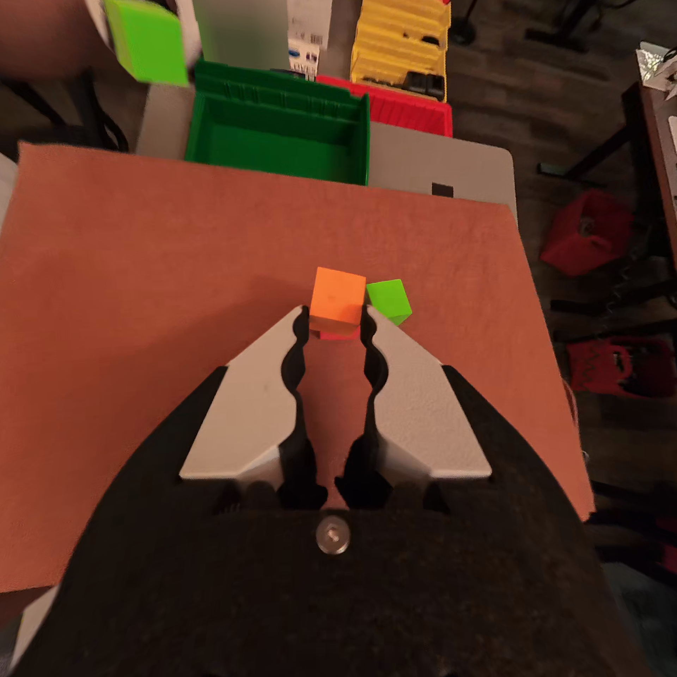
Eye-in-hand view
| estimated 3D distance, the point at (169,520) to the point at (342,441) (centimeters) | 12.7 |
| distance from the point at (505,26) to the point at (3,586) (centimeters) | 371.6 |
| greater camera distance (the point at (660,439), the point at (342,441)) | point at (660,439) |
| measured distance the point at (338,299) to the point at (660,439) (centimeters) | 268.1 |
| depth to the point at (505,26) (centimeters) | 229.3 |
